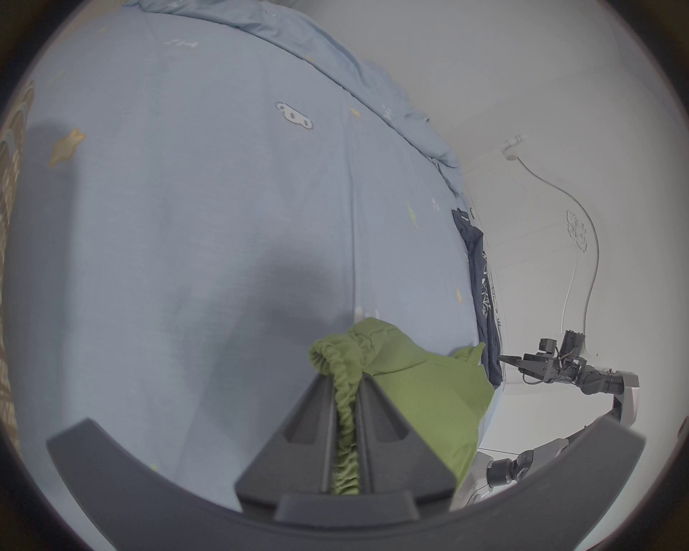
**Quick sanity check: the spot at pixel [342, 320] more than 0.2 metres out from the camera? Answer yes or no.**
no

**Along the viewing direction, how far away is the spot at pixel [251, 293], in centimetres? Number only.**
10.6

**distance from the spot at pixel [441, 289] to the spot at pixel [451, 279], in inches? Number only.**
3.2

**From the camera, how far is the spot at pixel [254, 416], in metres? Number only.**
0.086

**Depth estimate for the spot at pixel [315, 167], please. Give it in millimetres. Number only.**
174

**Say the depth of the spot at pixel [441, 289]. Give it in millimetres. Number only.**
309

